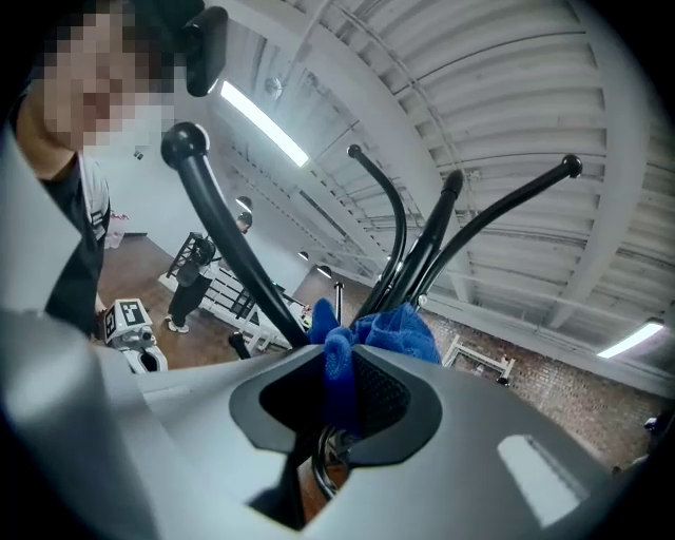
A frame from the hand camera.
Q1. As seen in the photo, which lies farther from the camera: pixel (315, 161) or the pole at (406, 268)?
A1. pixel (315, 161)

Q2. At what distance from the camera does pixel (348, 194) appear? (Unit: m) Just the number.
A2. 2.54

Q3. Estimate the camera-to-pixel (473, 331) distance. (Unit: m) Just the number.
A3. 2.39

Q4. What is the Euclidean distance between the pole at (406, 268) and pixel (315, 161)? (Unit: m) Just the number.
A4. 2.64

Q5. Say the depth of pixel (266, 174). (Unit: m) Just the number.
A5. 3.49

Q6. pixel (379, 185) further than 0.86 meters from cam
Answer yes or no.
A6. Yes

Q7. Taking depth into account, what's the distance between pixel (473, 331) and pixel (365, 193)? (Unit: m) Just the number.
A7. 3.19

